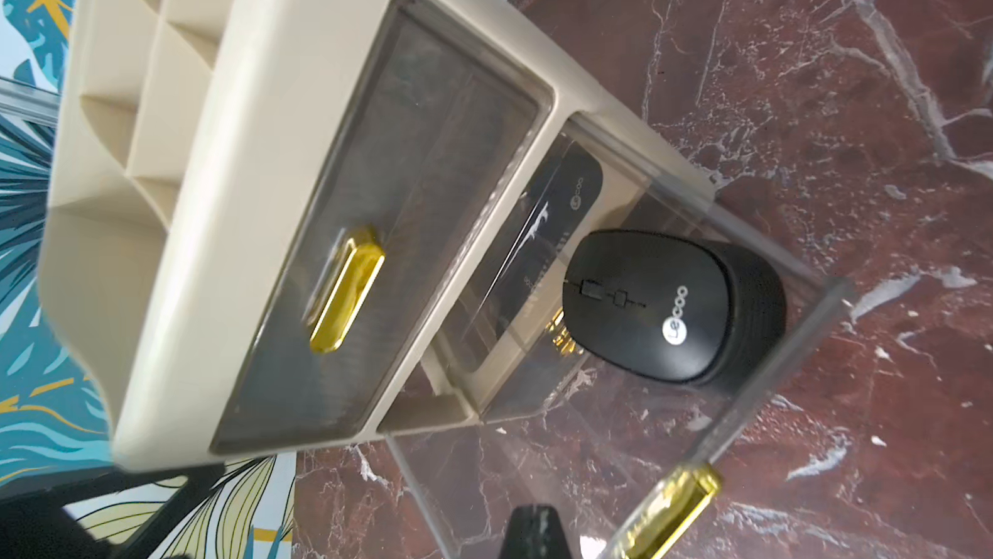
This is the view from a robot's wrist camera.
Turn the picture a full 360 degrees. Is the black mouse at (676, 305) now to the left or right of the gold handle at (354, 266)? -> right
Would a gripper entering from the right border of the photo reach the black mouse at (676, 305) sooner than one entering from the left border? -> yes
